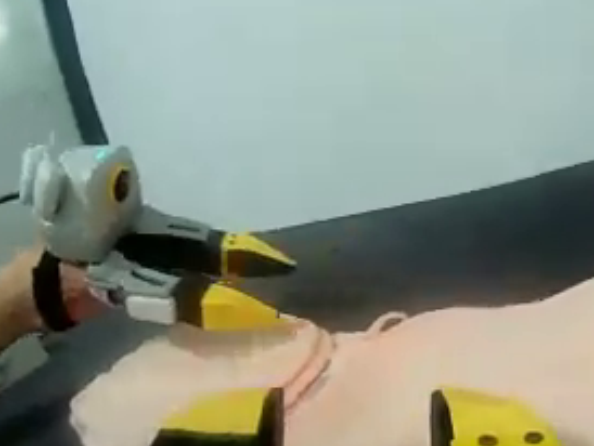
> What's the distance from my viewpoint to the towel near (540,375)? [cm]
15.4 cm
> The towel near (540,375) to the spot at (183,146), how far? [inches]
31.6 in
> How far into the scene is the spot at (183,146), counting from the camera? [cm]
86.2 cm
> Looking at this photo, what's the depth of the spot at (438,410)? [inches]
4.1 in
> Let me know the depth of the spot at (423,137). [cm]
55.9 cm
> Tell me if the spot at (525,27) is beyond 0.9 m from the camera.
no
